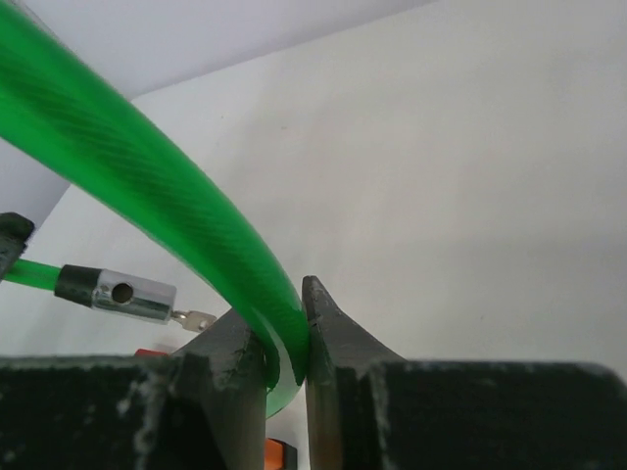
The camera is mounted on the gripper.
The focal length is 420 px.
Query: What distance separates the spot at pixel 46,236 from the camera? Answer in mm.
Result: 627
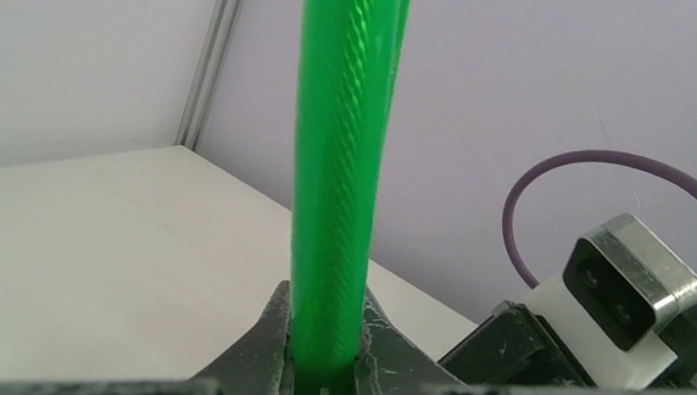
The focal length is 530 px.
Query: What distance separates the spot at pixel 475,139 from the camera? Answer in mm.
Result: 747
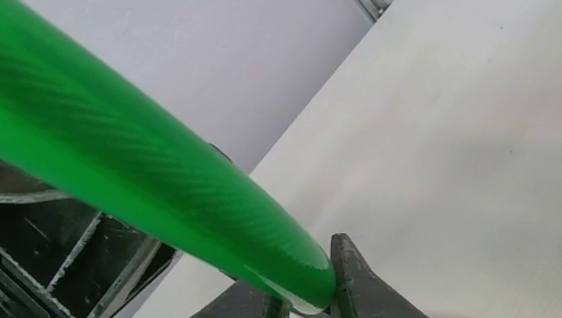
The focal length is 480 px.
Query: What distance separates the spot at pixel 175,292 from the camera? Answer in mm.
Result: 666
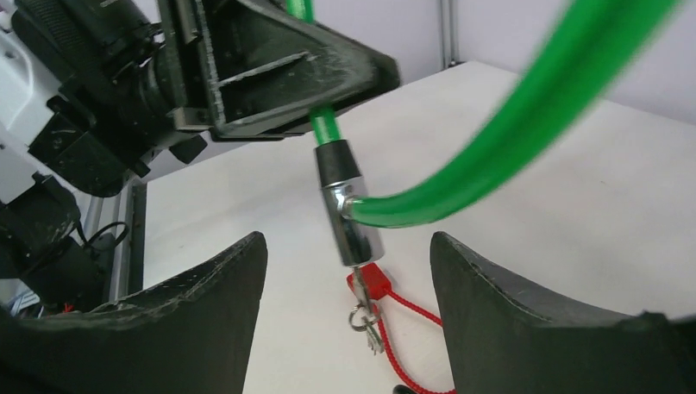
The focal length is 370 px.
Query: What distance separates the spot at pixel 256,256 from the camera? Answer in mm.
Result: 134
